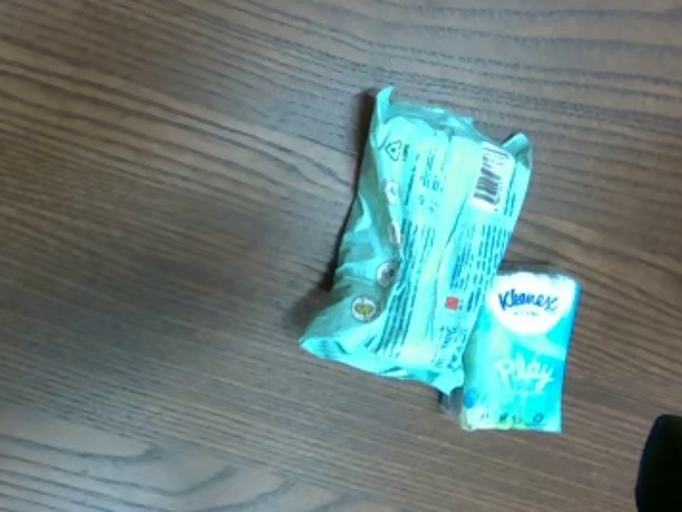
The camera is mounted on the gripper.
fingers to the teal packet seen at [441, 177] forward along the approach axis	7 inches
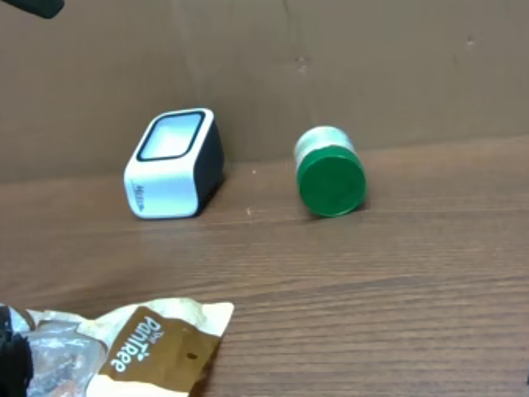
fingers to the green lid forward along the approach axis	15 inches
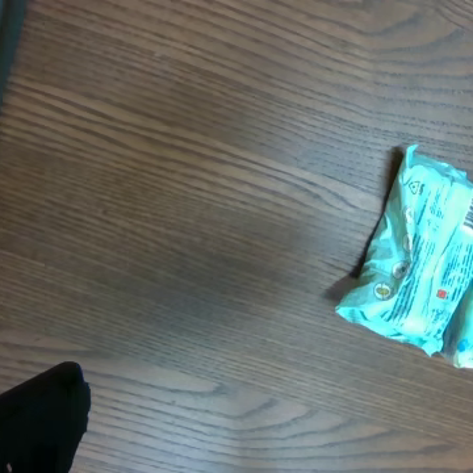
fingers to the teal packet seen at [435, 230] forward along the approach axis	7 inches
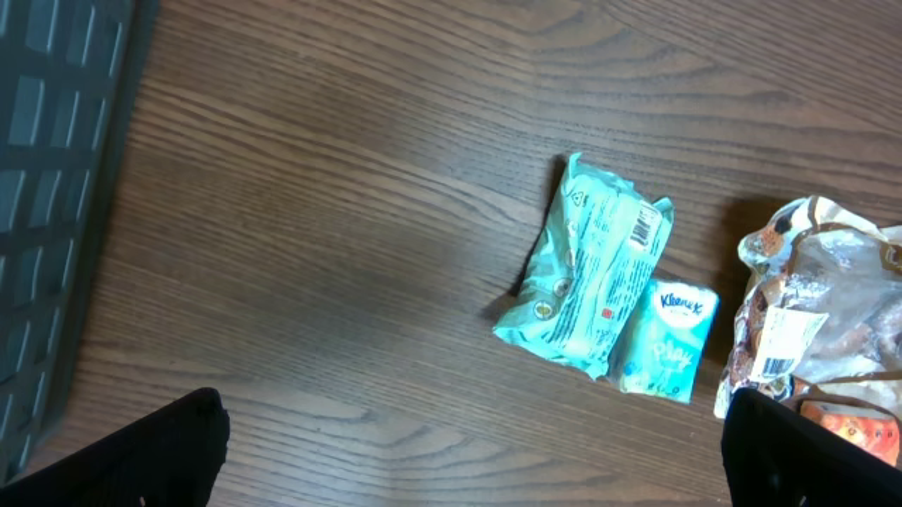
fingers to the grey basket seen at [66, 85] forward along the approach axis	5 inches
